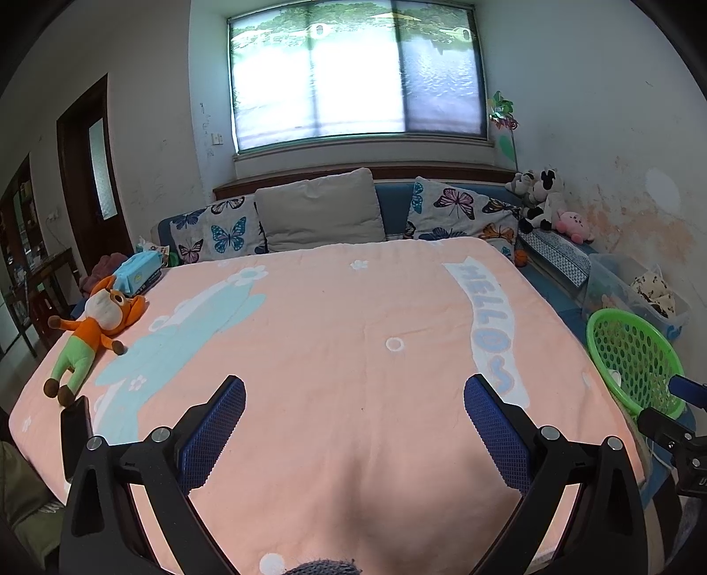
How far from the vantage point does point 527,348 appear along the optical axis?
0.32 meters

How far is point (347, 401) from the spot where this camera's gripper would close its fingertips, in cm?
17.4

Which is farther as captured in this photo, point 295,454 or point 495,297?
point 495,297

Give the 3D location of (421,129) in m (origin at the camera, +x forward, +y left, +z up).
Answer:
(1.747, -0.526, 1.321)

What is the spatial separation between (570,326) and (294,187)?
1.33m

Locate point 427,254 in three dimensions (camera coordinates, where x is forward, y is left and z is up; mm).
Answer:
(602, -171, 106)

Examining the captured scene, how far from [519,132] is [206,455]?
198.2cm

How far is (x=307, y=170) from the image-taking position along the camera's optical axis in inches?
65.92

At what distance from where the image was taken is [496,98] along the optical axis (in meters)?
1.06

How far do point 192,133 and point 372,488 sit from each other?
180.4 cm

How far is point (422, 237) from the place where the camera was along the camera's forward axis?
1.25 metres

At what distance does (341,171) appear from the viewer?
1505 millimetres

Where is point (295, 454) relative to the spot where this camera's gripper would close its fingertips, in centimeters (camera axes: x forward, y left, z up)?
(10.2, 5.6, -11.4)

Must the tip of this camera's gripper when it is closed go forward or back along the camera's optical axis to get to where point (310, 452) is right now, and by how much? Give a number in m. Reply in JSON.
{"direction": "forward", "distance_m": 0.103}

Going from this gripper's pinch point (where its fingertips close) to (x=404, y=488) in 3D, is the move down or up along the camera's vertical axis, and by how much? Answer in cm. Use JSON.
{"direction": "down", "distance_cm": 12.9}

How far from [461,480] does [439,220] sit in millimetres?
1192

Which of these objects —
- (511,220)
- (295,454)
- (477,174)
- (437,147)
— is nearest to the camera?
(295,454)

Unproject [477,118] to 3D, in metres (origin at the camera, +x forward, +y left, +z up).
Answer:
(1.643, -0.989, 1.457)

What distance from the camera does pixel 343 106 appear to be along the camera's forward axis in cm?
166.4

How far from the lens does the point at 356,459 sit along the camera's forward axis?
22.5cm

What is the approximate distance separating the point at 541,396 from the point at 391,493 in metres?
0.21

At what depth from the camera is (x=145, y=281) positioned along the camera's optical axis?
1.856 ft

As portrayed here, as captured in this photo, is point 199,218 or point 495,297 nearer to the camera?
point 495,297

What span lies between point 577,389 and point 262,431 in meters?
0.38

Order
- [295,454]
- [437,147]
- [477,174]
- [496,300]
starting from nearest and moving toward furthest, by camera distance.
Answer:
[295,454], [496,300], [477,174], [437,147]

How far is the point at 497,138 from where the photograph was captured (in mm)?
1511

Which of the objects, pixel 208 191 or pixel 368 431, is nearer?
pixel 368 431
